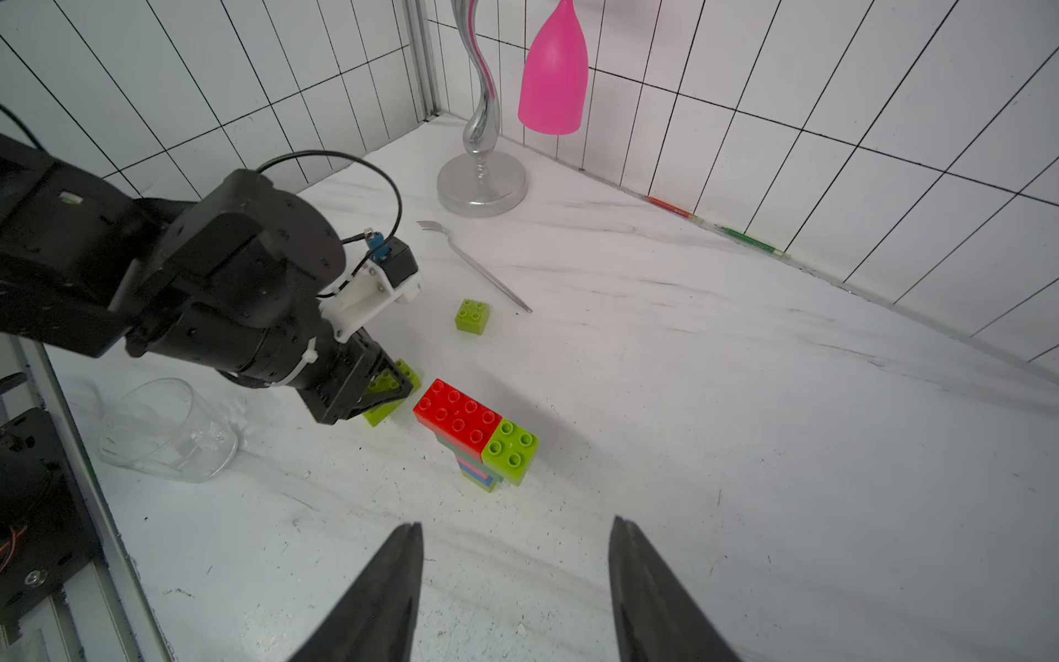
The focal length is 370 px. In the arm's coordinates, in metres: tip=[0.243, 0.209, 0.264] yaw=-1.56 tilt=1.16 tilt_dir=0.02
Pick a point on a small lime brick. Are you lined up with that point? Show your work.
Small lime brick: pixel (509, 451)
Spot straight below the gripper: (525, 625)
Offset right in the image ~ -0.010 m
Offset up in the image ~ 0.088 m
Image right, in the arm's axes = (cos(yaw), sin(yaw)) = (cos(-1.56), sin(-1.56)) = (0.011, -1.000)
Image up, in the arm's axes = (-sin(yaw), cos(yaw)) = (1.000, 0.011)
Move = offset right * image right + offset up * image up = -0.010 * (0.011, -1.000) + 0.088 * (1.000, 0.011) = (0.088, 0.011) m
Target = tip + move = (0.243, 0.209) + (0.088, 0.011) = (0.331, 0.220) m
Length of the move = sqrt(0.088**2 + 0.011**2) = 0.089 m
Lined up (within 0.02 m)? 0.089 >= 0.02, so no
